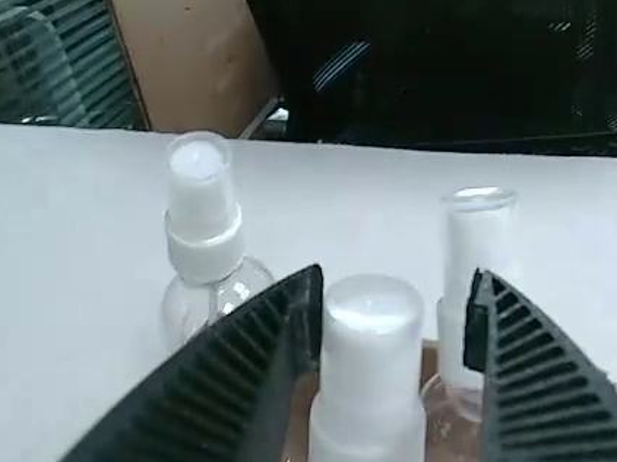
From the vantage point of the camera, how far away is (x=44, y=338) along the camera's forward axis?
39.0 cm

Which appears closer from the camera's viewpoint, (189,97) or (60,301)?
(60,301)

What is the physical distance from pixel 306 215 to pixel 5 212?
0.759 ft

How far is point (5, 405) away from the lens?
0.355 meters

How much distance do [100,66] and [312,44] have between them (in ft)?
1.729

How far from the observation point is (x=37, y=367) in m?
0.373

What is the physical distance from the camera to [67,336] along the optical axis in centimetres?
38.8

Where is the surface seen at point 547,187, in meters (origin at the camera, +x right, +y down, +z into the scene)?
(0.157, -0.028, 0.427)

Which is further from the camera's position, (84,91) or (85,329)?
(84,91)

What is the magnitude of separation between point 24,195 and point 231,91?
65.0cm

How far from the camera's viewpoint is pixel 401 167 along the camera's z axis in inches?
18.67

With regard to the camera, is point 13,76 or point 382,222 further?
point 13,76

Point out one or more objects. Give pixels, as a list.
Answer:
- capped bottle (367, 386)

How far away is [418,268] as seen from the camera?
1.254ft

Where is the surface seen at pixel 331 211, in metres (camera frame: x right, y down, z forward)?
(0.015, -0.013, 0.442)

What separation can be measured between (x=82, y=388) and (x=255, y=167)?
212 millimetres

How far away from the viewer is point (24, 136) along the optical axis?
616 mm

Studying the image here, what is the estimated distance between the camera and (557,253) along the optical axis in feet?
1.230
